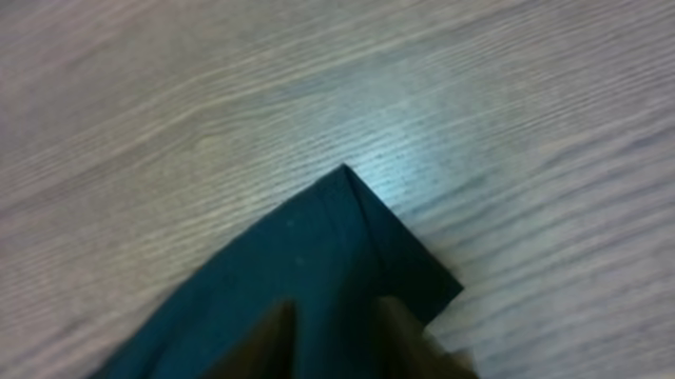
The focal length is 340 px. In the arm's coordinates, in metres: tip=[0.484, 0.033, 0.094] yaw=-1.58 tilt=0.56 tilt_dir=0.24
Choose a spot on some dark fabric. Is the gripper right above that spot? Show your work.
Dark fabric: pixel (329, 254)
Spot straight below the gripper: (361, 270)
Offset right in the image ≈ -0.019 m
Offset up in the image ≈ 0.009 m
Image right, in the arm's axes = (cos(yaw), sin(yaw)) = (cos(-1.58), sin(-1.58)) = (-0.009, -1.000)
Image up, in the arm's axes = (-sin(yaw), cos(yaw)) = (1.000, -0.009)
Move = offset right × image right + offset up × image up = -0.019 × (-0.009, -1.000) + 0.009 × (1.000, -0.009) = (0.009, 0.019) m
New position = tip + move = (0.484, 0.033) + (0.009, 0.019) = (0.493, 0.052) m
Distance to move = √(0.009² + 0.019²) = 0.021 m
Lined up (within 0.02 m)? 0.021 ≥ 0.02, so no
